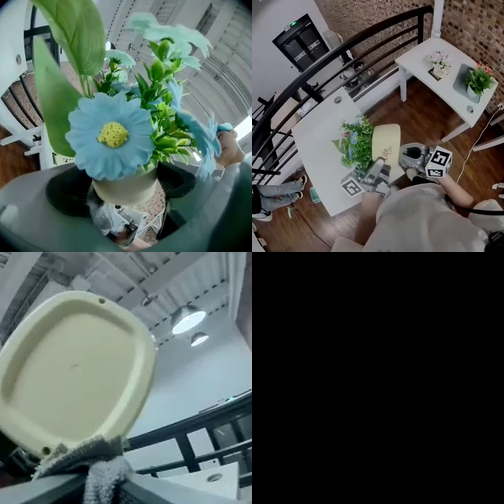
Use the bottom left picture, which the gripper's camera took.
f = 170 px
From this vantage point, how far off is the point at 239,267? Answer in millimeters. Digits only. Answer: 2425
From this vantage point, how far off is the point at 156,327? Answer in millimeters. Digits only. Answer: 4639
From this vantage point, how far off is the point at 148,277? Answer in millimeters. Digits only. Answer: 2656
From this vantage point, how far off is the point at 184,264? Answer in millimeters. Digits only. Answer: 2365
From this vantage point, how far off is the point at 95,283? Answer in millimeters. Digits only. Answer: 2338
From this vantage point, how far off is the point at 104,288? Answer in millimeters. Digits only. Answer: 2517
